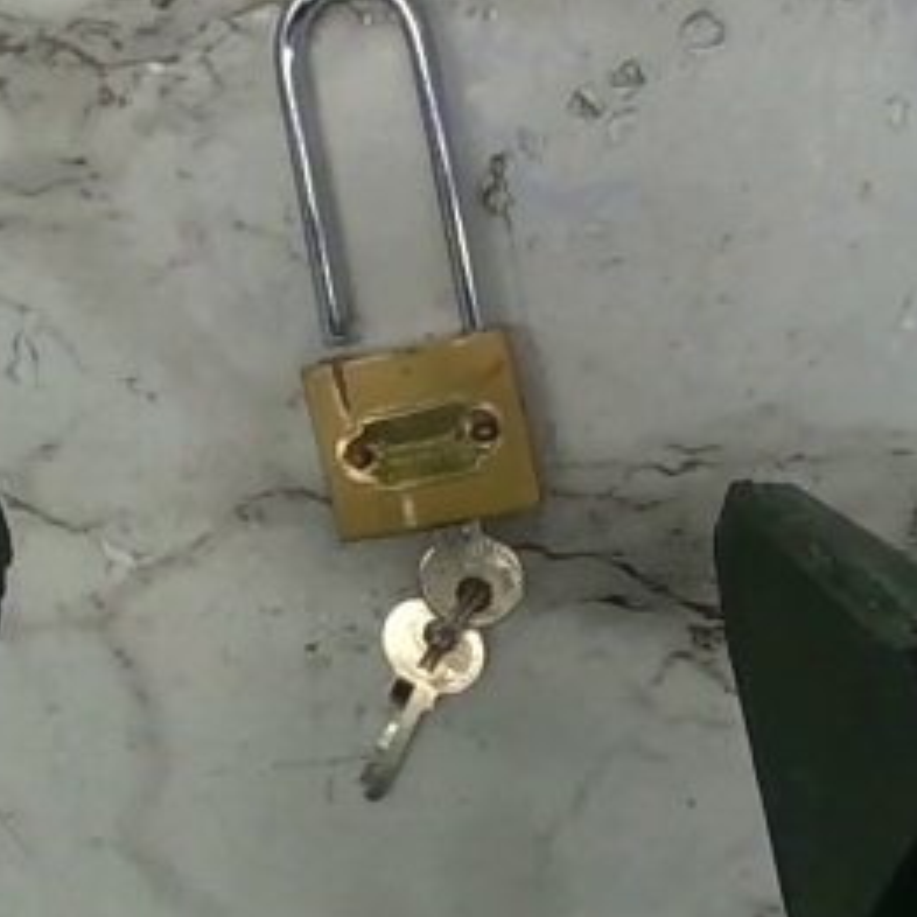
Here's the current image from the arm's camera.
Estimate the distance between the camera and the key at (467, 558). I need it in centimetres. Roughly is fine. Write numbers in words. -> Twenty centimetres
